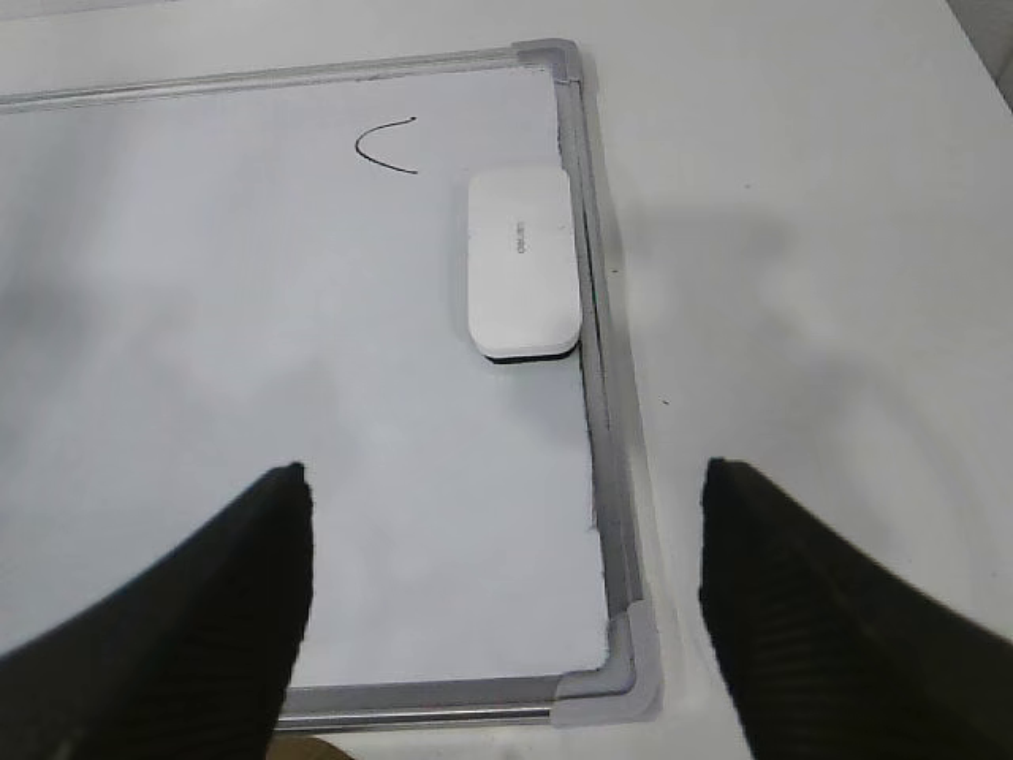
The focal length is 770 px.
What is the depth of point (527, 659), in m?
0.35
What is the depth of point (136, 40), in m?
0.63
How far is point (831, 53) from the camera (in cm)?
55.4
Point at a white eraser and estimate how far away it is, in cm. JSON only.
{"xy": [523, 252], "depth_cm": 43.7}
